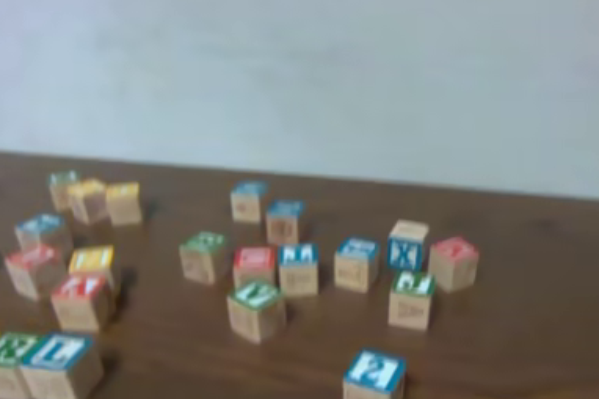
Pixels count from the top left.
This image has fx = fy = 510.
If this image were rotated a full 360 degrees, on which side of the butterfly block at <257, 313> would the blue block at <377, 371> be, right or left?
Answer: right
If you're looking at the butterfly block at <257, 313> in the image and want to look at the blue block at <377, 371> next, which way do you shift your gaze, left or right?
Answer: right
